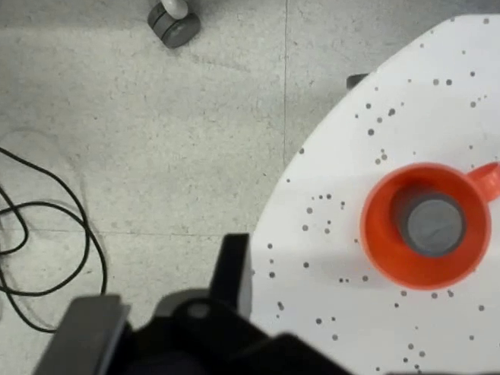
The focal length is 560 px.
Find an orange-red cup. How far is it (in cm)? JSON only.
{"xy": [430, 272], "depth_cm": 26.7}
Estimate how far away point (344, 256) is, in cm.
29.8
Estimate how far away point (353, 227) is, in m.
0.296
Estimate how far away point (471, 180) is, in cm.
24.9
